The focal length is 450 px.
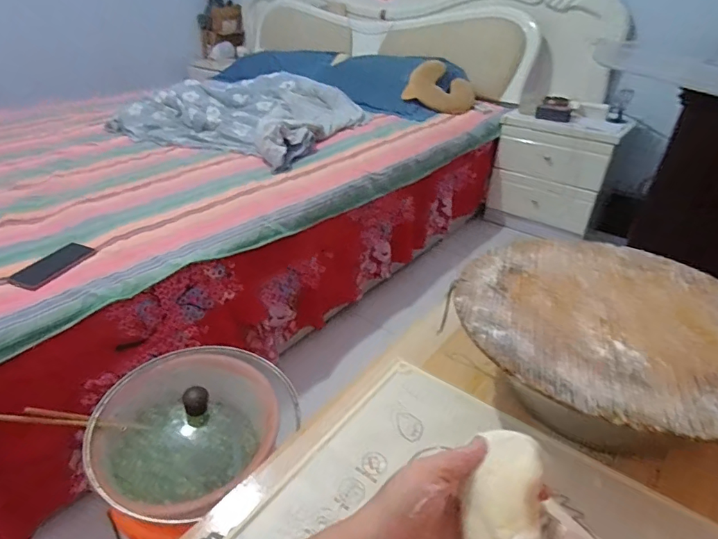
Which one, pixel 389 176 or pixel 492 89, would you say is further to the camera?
pixel 492 89

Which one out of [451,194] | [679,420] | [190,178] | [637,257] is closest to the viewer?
[679,420]

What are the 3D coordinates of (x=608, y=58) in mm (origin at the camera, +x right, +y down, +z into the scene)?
(1031, -876, 1967)

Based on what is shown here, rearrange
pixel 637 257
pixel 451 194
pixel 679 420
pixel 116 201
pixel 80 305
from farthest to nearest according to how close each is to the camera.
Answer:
pixel 451 194 → pixel 116 201 → pixel 80 305 → pixel 637 257 → pixel 679 420

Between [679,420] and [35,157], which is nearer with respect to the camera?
[679,420]

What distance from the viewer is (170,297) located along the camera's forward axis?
97.1 cm

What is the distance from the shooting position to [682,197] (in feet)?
3.51

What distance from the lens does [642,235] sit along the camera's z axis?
3.764 feet

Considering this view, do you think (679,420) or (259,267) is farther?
(259,267)

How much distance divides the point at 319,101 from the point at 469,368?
1.54m

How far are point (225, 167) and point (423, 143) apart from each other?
70.2 centimetres

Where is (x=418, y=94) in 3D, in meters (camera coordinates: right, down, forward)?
(0.252, -0.756, 1.978)

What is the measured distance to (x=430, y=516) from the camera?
29.7 centimetres

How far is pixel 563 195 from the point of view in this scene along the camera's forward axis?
1954 millimetres

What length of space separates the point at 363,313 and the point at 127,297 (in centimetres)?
86.8

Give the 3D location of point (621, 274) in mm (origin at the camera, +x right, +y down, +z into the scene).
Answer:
(353, 6, 643)

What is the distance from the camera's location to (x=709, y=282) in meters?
0.64

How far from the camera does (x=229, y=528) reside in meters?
0.46

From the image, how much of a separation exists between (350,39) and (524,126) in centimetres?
113.2

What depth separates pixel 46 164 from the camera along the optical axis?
1390mm

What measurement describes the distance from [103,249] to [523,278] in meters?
0.86

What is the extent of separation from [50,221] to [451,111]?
158.4 cm

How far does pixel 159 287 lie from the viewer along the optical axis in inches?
37.05
